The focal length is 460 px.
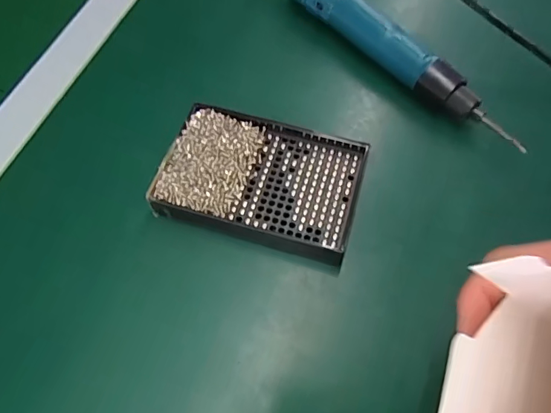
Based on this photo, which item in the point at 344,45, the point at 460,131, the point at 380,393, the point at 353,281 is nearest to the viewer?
the point at 380,393

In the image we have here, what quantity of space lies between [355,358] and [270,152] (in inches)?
6.13

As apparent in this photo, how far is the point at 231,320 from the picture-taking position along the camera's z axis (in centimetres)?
30.5

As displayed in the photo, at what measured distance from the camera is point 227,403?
281 millimetres

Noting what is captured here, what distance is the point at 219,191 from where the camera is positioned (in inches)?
12.73

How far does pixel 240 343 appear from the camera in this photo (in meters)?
0.30

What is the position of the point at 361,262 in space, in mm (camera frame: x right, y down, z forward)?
(60, 39, 320)

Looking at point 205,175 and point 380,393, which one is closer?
point 380,393

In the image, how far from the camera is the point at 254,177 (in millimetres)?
333

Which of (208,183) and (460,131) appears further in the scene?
(460,131)

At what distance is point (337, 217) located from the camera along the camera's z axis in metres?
0.32

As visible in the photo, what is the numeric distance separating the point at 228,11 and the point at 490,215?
30.4cm

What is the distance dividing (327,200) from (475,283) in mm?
128

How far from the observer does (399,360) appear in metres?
0.29

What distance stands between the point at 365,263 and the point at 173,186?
0.469 feet

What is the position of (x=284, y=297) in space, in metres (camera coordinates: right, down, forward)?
(0.006, 0.060, 0.305)

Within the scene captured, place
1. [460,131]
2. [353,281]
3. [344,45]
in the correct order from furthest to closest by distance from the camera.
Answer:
[344,45], [460,131], [353,281]

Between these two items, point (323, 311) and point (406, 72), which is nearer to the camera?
point (323, 311)

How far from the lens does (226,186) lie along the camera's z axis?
1.069 ft

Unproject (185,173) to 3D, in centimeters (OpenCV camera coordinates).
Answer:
(-6.3, -2.3, 32.1)

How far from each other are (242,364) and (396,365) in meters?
0.10

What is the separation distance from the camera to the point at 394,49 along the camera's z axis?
37.2 cm

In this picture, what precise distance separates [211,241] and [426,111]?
19.9cm
